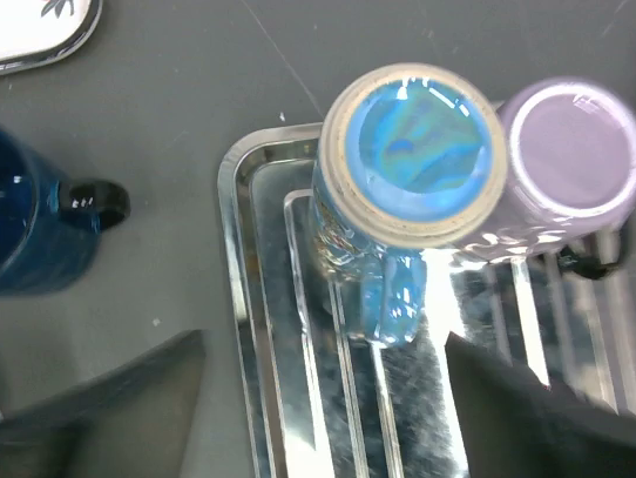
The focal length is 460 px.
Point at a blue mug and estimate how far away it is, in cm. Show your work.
Location: (411, 167)
Opposite edges: (318, 152), (459, 239)
Apparent size = √((459 − 318)² + (239 − 152)²) = 166 px
Physical size ≈ 7.1 cm
Depth = focal length × physical size / apparent size = 460 × 7.1 / 166 = 19.7 cm
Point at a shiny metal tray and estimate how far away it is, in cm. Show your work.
Location: (358, 452)
Opposite edges: (242, 363), (632, 312)
Apparent size = √((632 − 242)² + (363 − 312)²) = 393 px
Physical size ≈ 26.5 cm
Depth = focal length × physical size / apparent size = 460 × 26.5 / 393 = 31.0 cm
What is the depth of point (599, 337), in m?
0.309
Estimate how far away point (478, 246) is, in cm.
29.2
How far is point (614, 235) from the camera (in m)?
0.314
